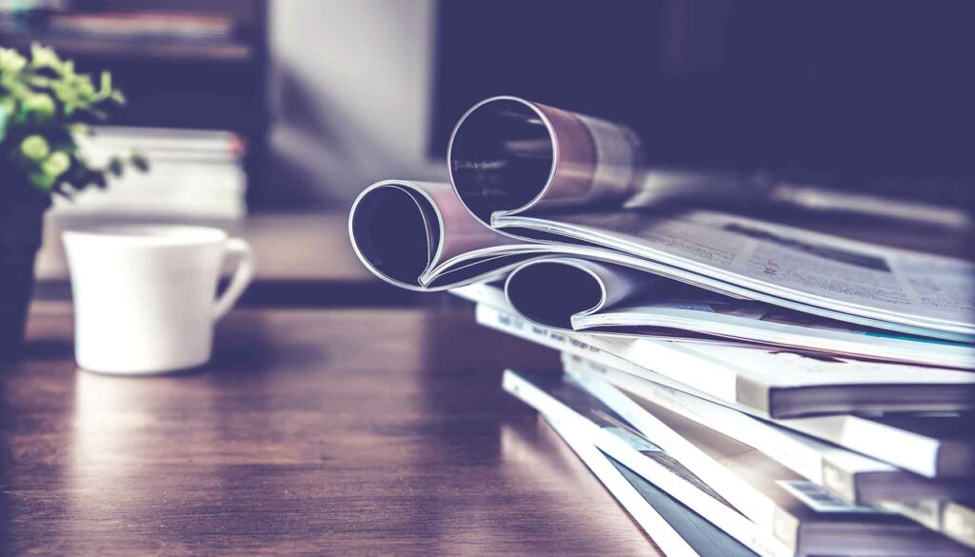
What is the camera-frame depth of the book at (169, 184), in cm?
155.7
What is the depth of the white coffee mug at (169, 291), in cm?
55.3
